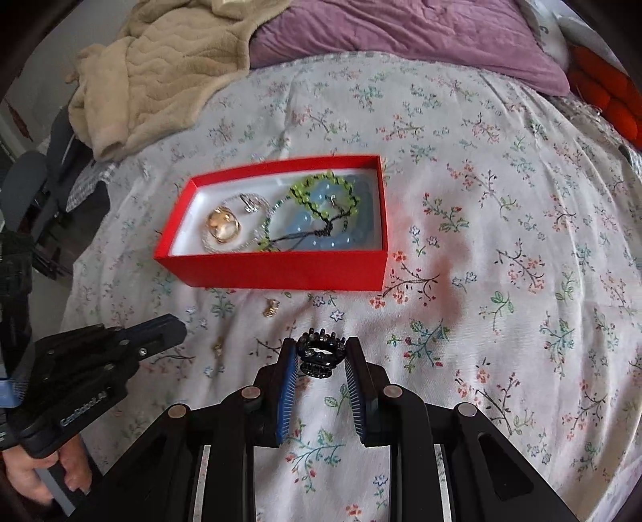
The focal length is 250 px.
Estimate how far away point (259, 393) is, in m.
0.078
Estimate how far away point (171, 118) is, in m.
0.330
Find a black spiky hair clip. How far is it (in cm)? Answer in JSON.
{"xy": [319, 350], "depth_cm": 12.0}
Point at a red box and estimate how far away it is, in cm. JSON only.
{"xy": [299, 269], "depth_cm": 16.5}
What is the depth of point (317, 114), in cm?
27.4
